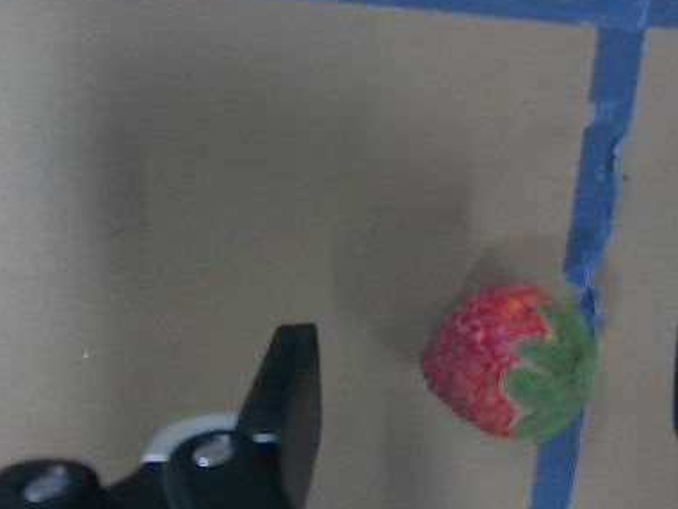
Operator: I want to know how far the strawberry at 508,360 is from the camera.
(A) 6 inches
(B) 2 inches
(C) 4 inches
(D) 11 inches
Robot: A
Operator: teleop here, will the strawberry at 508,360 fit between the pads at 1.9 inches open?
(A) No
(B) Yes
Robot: B
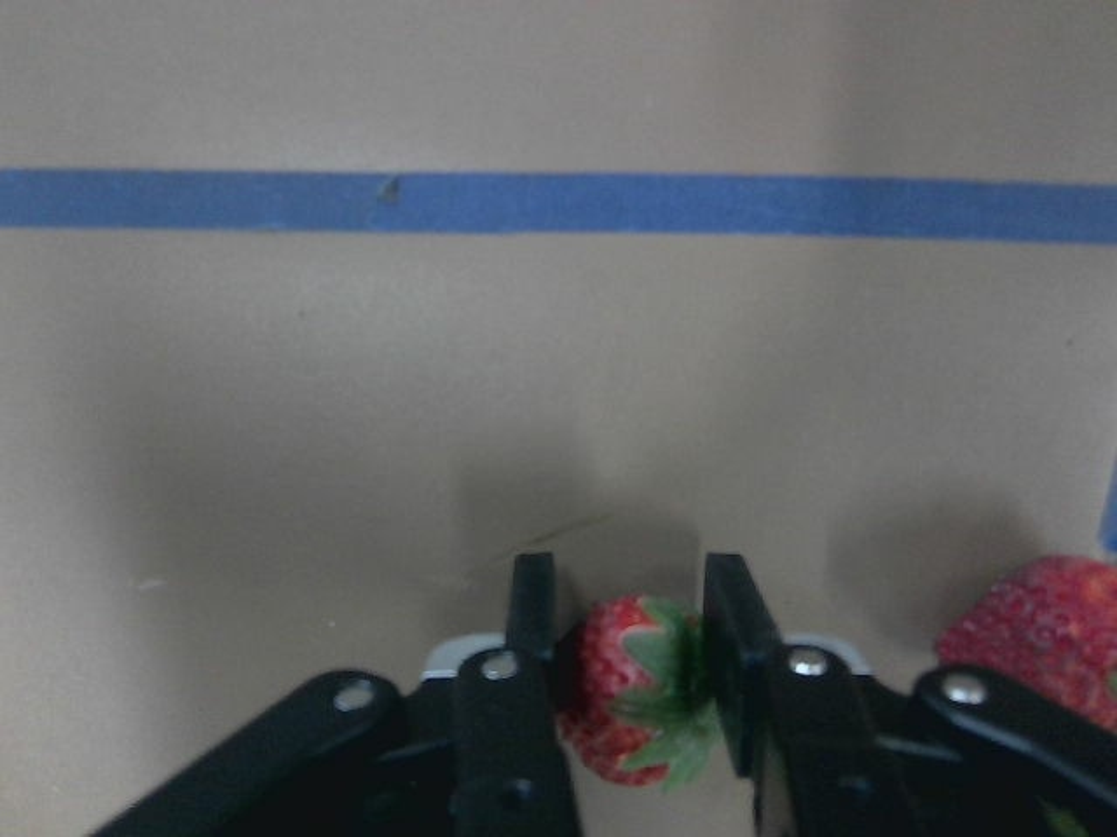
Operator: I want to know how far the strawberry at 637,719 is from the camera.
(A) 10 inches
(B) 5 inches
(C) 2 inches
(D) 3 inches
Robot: B
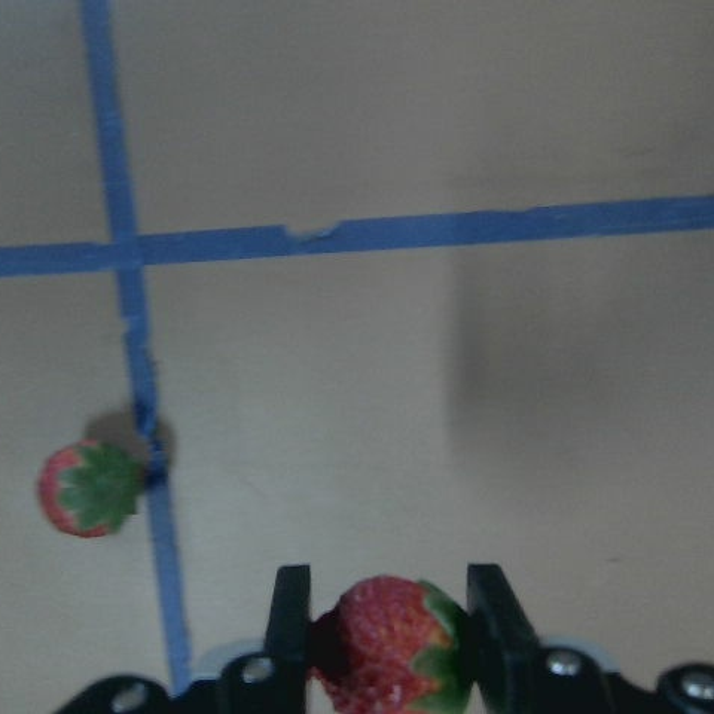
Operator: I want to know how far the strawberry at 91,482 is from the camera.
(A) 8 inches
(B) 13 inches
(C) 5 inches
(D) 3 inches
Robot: A
